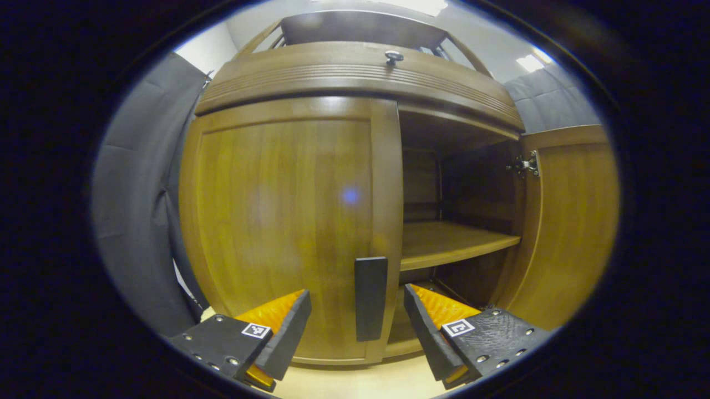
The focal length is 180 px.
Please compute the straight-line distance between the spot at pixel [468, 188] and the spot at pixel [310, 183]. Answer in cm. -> 46.6 centimeters
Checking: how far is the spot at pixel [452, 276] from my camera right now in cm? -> 49.1 centimeters
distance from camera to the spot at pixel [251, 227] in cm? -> 15.2 centimeters
